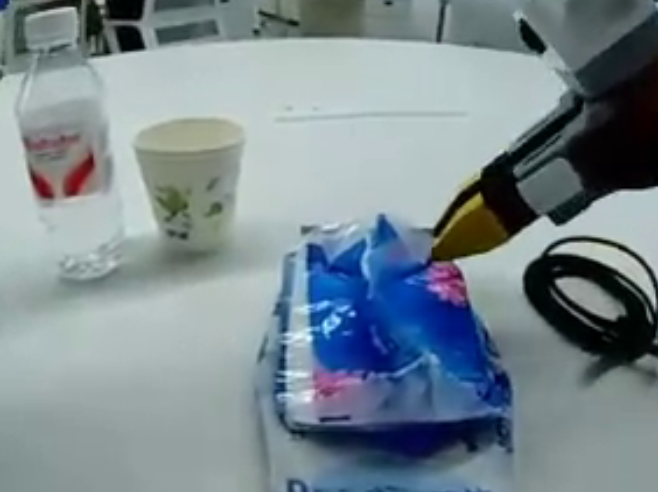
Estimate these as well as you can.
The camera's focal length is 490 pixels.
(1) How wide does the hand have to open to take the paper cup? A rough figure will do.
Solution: 6 cm
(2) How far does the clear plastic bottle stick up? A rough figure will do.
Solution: 16 cm
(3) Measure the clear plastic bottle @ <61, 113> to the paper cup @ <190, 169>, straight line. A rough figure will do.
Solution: 9 cm
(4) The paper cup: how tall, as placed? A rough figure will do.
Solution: 8 cm
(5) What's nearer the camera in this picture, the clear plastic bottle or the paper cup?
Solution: The clear plastic bottle
